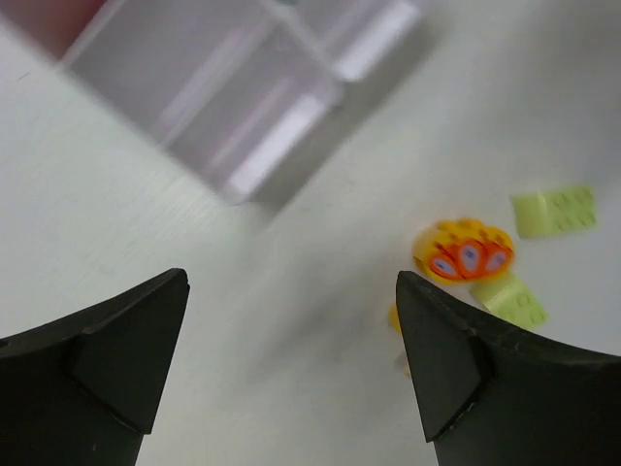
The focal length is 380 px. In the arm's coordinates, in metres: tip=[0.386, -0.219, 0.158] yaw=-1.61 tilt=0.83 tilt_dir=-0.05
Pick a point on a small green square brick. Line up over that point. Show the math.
Small green square brick: at (564, 211)
Going straight down, the gripper lands at: (296, 248)
Offset right in the picture ≈ 0.195 m
Offset up in the picture ≈ 0.029 m
Picture right, in the arm's axes = (cos(yaw), sin(yaw)) = (cos(-1.61), sin(-1.61)) = (-0.039, -0.999)
Picture up, in the arm's axes = (-sin(yaw), cos(yaw)) = (0.999, -0.039)
Move = offset right · picture right + offset up · picture up = 0.195 · (-0.039, -0.999) + 0.029 · (0.999, -0.039) = (0.021, -0.196) m
New position = tip + move = (0.386, -0.219) + (0.021, -0.196) = (0.407, -0.415) m
Distance to move = √(0.021² + (-0.196)²) = 0.197 m
Lined up before the move (within 0.02 m)? 0.197 ≥ 0.02, so no
